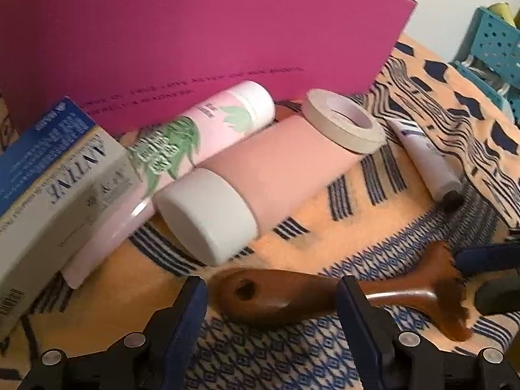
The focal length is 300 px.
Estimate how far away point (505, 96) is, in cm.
67.9
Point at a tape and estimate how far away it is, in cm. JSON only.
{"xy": [357, 131], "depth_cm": 16.9}
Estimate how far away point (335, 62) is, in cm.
20.7
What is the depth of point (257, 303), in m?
0.113
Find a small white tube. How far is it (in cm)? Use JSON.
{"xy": [443, 185], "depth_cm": 18.0}
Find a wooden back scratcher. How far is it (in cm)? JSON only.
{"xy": [263, 299], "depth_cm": 11.4}
